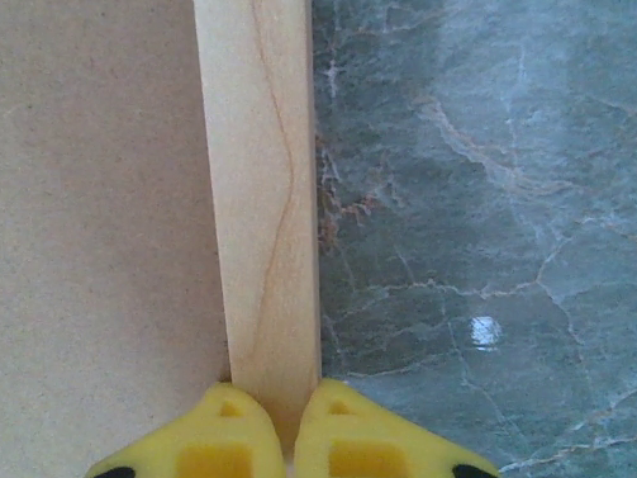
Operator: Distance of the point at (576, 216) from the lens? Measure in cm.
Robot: 8.9 cm.
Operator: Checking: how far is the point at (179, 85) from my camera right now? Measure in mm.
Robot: 84 mm.
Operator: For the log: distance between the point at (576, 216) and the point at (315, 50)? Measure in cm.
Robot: 5.4 cm.
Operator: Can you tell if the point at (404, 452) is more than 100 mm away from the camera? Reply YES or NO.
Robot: NO.
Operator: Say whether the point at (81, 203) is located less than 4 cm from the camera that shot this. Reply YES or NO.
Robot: NO.
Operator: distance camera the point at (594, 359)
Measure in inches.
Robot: 3.9 in.
